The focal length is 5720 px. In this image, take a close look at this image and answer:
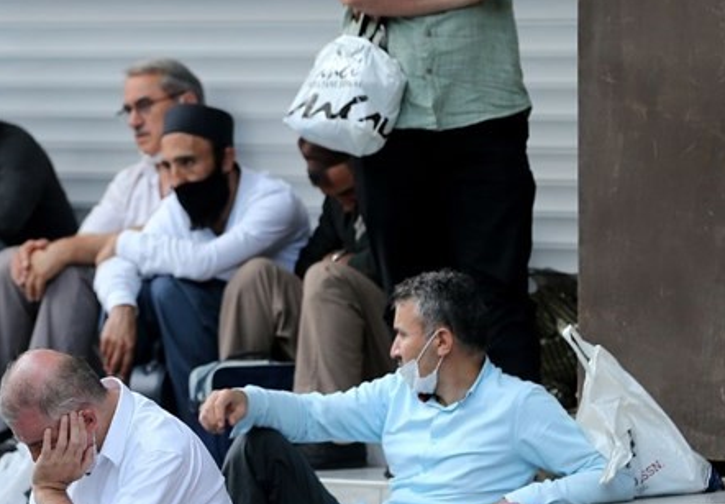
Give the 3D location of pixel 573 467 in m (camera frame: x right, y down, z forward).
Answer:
(0.63, 0.64, 17.16)

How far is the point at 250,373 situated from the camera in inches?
791

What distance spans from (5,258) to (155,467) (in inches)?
293

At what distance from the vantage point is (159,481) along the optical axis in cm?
1433

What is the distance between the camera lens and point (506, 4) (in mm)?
19470

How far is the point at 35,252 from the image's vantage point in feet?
71.2

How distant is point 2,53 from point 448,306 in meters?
8.05

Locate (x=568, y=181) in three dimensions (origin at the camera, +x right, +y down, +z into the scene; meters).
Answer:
(0.81, -0.28, 22.39)

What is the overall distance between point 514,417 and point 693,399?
209 cm

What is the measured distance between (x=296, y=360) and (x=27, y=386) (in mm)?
5739

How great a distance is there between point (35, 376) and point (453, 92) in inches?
188

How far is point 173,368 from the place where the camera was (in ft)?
68.4

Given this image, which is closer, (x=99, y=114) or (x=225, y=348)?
(x=225, y=348)

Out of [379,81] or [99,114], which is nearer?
[379,81]

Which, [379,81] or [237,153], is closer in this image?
[379,81]

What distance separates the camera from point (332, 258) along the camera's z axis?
66.2 ft

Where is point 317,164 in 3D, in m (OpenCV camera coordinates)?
(-0.17, -0.32, 21.14)

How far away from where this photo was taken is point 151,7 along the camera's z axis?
2423 centimetres

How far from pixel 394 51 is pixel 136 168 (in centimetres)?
391

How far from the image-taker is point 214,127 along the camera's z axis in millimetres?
21419

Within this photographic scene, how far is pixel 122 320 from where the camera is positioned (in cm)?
2087
